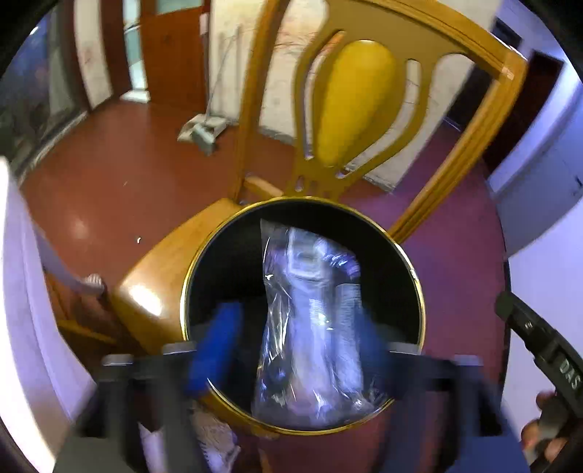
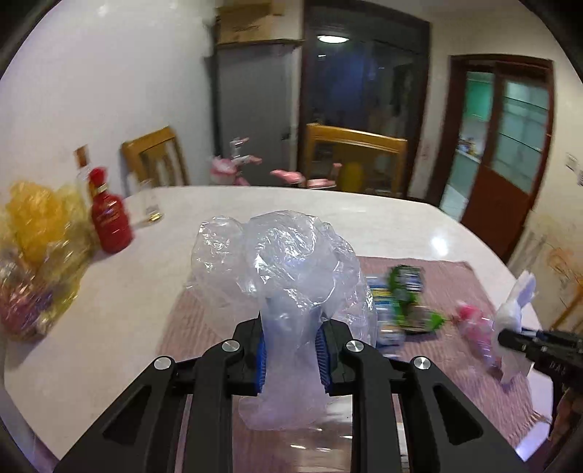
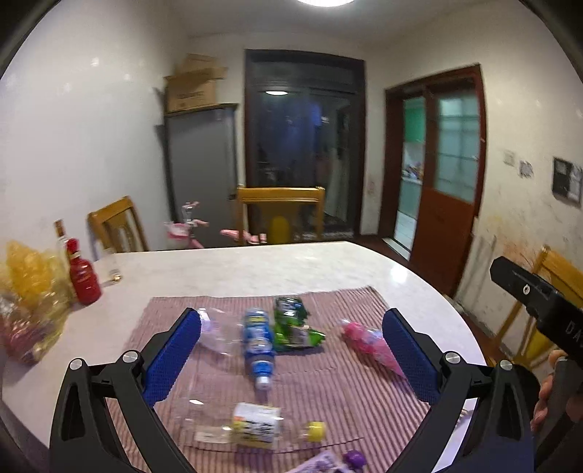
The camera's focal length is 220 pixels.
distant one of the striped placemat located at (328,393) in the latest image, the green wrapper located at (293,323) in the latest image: The green wrapper.
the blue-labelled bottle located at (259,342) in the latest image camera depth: 0.355 meters.
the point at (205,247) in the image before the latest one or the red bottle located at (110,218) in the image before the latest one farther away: The red bottle located at (110,218) in the image before the latest one.
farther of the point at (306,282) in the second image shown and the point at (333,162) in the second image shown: The point at (333,162) in the second image shown.
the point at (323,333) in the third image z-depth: 0.411 meters.
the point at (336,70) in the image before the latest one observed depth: 1.911 meters.
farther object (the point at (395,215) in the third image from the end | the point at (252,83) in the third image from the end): The point at (395,215) in the third image from the end.
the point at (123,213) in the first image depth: 0.933 meters.
